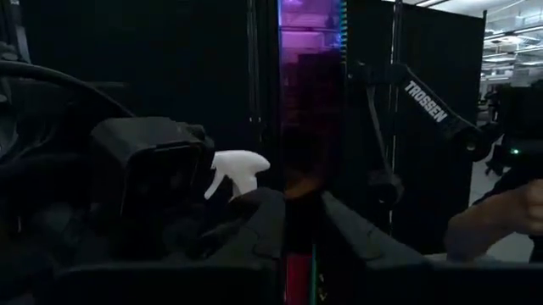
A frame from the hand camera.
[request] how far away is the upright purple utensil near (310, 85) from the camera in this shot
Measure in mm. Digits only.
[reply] 87
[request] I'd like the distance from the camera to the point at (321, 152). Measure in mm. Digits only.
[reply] 91
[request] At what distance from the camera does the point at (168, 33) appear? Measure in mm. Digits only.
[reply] 1005
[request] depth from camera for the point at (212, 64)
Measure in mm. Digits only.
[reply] 1078
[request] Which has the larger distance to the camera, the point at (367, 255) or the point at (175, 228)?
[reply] point at (175, 228)
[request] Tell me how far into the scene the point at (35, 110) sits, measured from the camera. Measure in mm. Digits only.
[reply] 162
